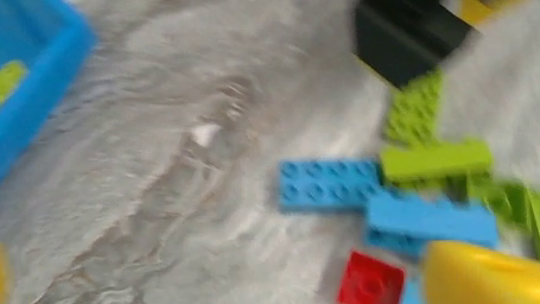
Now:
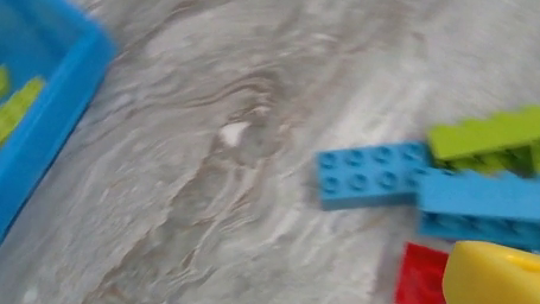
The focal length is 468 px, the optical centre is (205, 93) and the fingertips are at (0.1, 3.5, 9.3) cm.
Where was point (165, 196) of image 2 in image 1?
[136, 188]
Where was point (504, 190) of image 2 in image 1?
[440, 212]
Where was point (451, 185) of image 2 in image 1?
[396, 204]
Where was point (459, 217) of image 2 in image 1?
[400, 233]
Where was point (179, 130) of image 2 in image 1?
[153, 125]
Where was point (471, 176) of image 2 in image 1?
[413, 197]
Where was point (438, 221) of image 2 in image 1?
[381, 235]
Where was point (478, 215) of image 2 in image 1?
[416, 232]
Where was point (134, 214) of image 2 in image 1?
[106, 203]
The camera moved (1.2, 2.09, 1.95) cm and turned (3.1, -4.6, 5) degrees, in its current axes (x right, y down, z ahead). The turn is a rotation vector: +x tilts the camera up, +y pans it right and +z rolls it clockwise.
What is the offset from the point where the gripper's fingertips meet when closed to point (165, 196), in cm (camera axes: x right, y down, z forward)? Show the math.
Match in image 1: (136, 188)
Lens distortion: small
Corrected for the turn = (136, 188) rotated by (-3.1, 4.6, -5) degrees = (183, 218)
Parallax in y = 218 - 196 = 22 px
Pixels from centre = 218 - 93 = 125 px
Depth = (focal length * move down - pixels from centre * move ahead) / parallax = (468 * 2.09 - 125 * 1.95) / 22 = (978.12 - 243.75) / 22 = 734.37 / 22 = 33.4 cm
Right of the camera = (x - centre x) * depth / focal length = (165 - 205) * 33.4 / 468 = -2.9 cm
Down from the camera = (y - centre y) * depth / focal length = (196 - 93) * 33.4 / 468 = 7.4 cm
Offset = (right, down, depth) - fingertips = (-2.9, 7.4, 33.4) - (0.1, 3.5, 9.3) = (-3.0, 3.9, 24.1) cm
If I closed now, would that point be between the fingertips? no
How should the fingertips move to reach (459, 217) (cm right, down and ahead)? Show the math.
Match in image 1: (400, 233)
Lens distortion: small
Corrected for the turn = (400, 233) rotated by (-3.1, 4.6, -5) degrees = (463, 247)
Parallax in y = 247 - 217 = 30 px
Pixels from centre = 247 - 93 = 154 px
Depth = (focal length * move down - pixels from centre * move ahead) / parallax = (468 * 2.09 - 154 * 1.95) / 30 = (978.12 - 300.3) / 30 = 677.82 / 30 = 22.6 cm
Right of the camera ≈ 12.5 cm
Down from the camera ≈ 6.1 cm
Offset = (right, down, depth) - fingertips = (12.5, 6.1, 22.6) - (0.1, 3.5, 9.3) = (12.4, 2.6, 13.3) cm
If I closed now, would that point be between the fingertips? no
